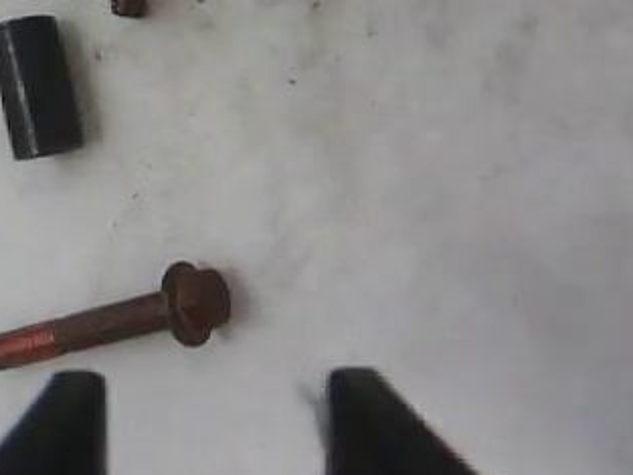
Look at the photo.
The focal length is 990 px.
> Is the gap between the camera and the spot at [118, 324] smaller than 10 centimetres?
No.
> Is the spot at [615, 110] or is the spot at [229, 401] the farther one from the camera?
The spot at [229, 401].
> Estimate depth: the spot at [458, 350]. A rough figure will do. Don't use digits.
Twenty-three centimetres.
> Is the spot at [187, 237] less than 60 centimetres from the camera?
Yes.
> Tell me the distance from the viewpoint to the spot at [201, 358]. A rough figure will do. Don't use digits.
Twenty-five centimetres.
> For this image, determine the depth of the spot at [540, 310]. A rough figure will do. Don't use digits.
Twenty-two centimetres.
